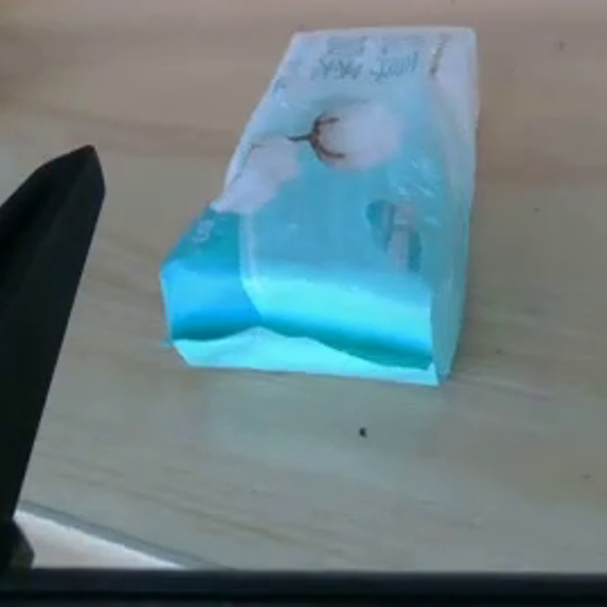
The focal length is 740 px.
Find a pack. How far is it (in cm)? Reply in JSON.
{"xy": [340, 211], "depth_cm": 28.7}
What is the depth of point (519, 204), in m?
0.37
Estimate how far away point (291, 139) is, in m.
0.32
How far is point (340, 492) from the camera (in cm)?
26.1
